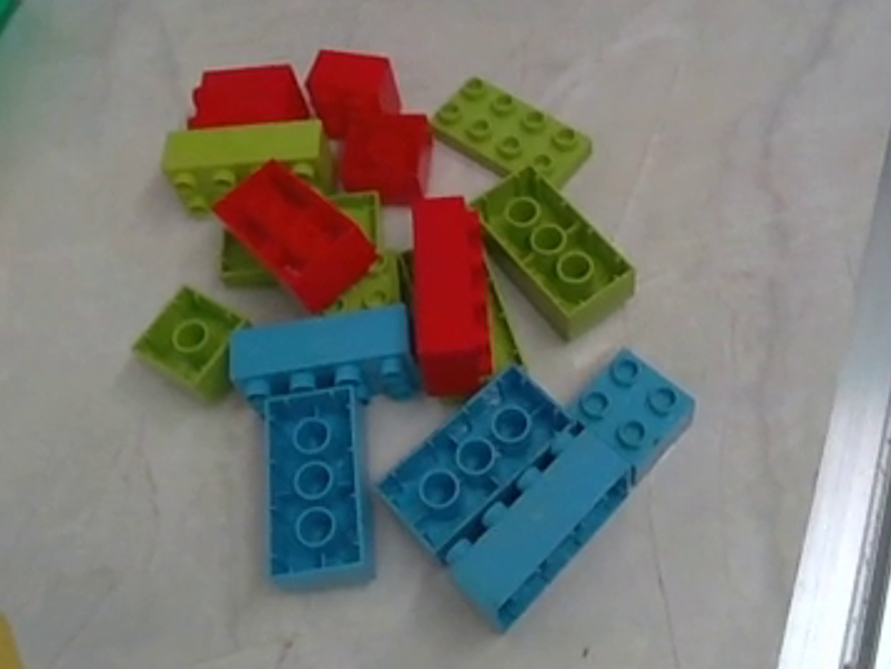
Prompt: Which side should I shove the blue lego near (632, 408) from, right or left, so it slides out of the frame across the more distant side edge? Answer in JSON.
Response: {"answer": "right"}

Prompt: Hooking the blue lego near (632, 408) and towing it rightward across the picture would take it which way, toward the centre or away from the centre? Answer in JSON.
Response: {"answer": "away from the centre"}

